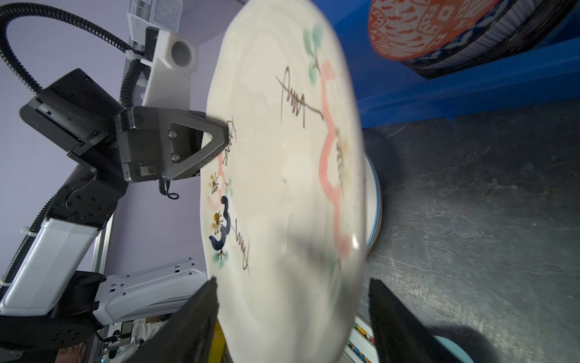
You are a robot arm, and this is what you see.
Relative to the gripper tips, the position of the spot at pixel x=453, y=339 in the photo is lower.
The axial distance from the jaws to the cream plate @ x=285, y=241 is 0.8 in.
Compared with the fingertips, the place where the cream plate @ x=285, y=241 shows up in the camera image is higher.
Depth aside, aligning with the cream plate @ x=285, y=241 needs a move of 0.1 in left and 0.4 in up.
